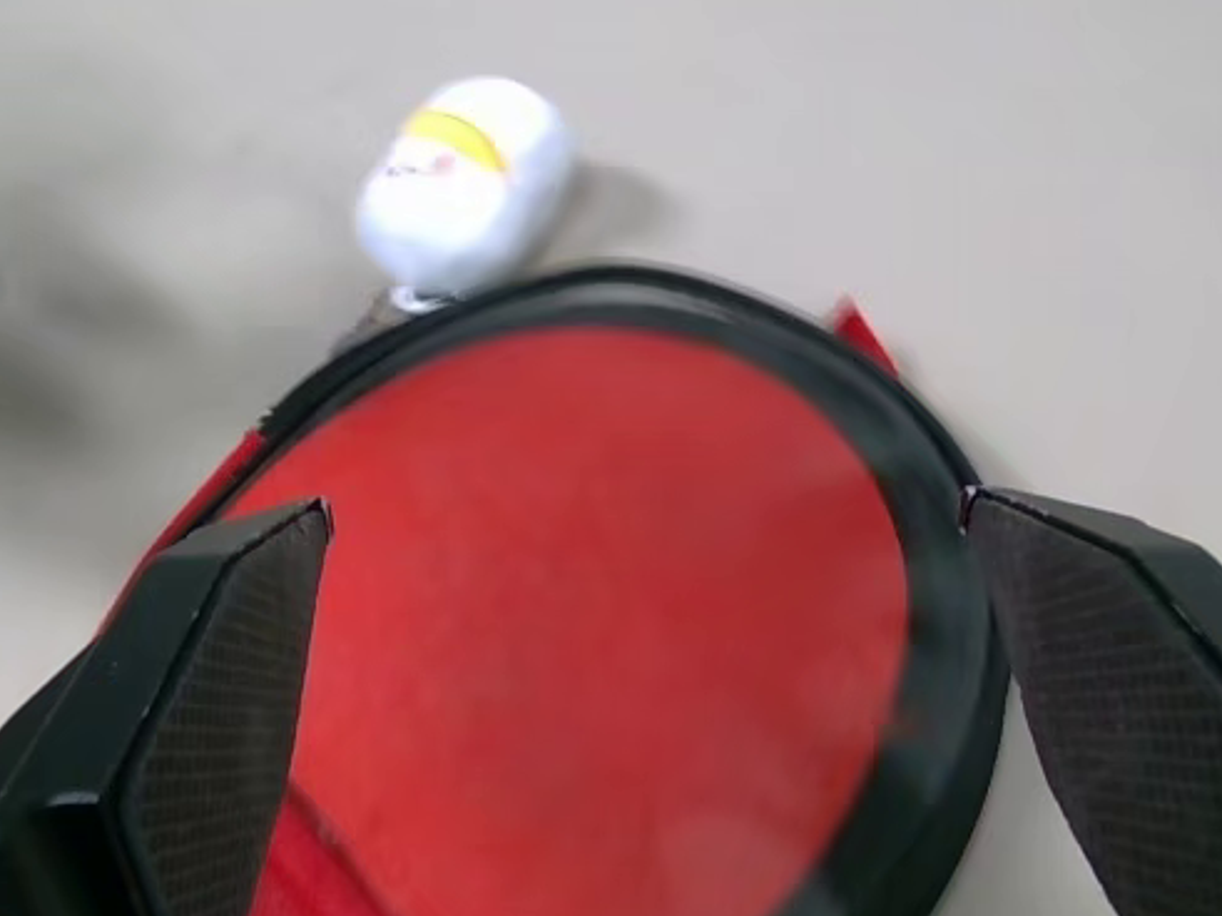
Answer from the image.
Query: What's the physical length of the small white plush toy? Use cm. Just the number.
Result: 7.4
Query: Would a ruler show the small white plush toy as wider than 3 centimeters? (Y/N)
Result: Y
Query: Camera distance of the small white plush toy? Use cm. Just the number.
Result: 27.6
